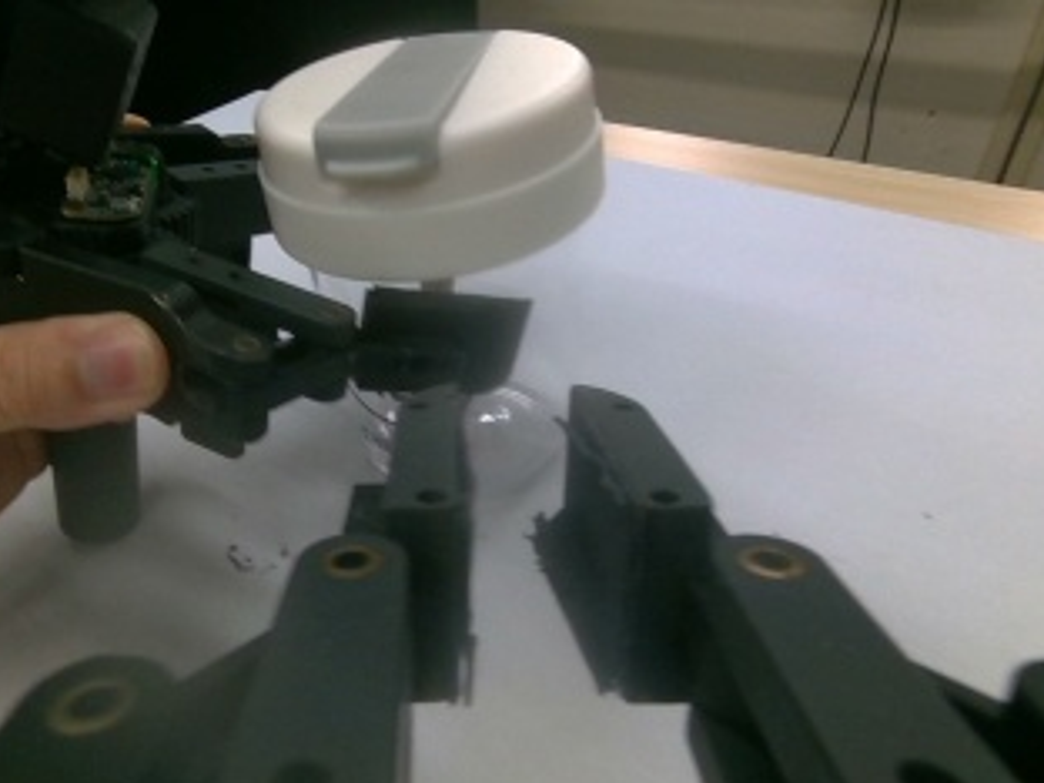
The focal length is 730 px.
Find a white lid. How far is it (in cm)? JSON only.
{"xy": [429, 132], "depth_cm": 13.8}
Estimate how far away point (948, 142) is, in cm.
122.4
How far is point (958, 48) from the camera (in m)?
1.141
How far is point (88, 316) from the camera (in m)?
0.134
